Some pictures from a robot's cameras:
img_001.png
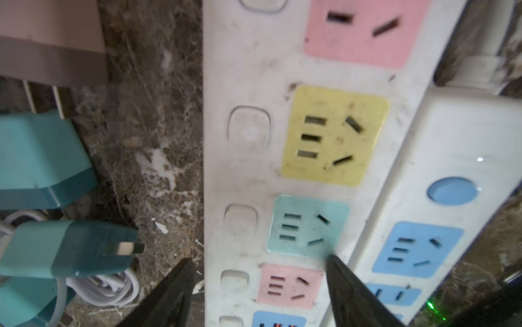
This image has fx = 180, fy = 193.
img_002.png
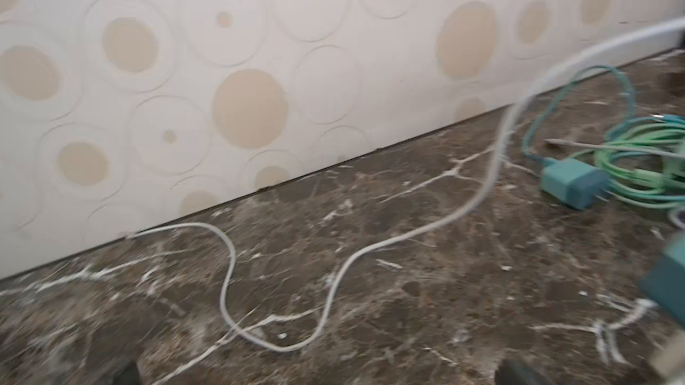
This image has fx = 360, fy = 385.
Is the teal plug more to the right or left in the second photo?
right
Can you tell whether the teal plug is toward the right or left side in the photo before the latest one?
left
